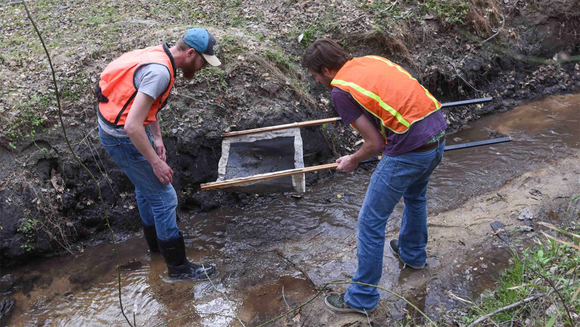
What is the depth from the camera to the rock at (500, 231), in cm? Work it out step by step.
Edges: (492, 221), (508, 243)
Real size across the view ≈ 26.1 cm
Size in the image = sqrt((508 - 492)^2 + (243 - 221)^2) = 27 px
Focal length ≈ 370 px
Depth = focal length * real size / size in the image = 370 * 26.1 / 27 = 357.7 cm
